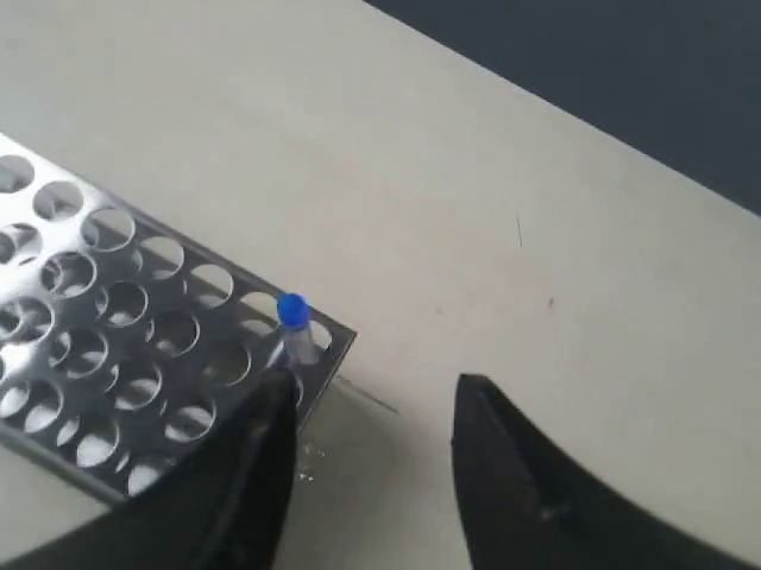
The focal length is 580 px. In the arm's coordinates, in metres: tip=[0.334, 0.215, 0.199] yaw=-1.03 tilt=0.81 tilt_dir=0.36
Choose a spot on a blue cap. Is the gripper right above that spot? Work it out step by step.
Blue cap: pixel (291, 305)
Where the gripper would land: (290, 489)
Error right in the picture ≈ -0.013 m
Error up in the picture ≈ 0.059 m
Picture right, in the arm's axes = (cos(yaw), sin(yaw)) = (cos(-1.03), sin(-1.03)) = (0.515, -0.857)
Picture up, in the arm's axes = (-sin(yaw), cos(yaw)) = (0.857, 0.515)
Move = error right × picture right + error up × picture up = -0.013 × (0.515, -0.857) + 0.059 × (0.857, 0.515) = (0.044, 0.042) m
Target = tip + move = (0.334, 0.215) + (0.044, 0.042) = (0.378, 0.257) m
Distance to move = √(0.044² + 0.042²) = 0.061 m
Lined up (within 0.02 m)? 0.061 ≥ 0.02, so no
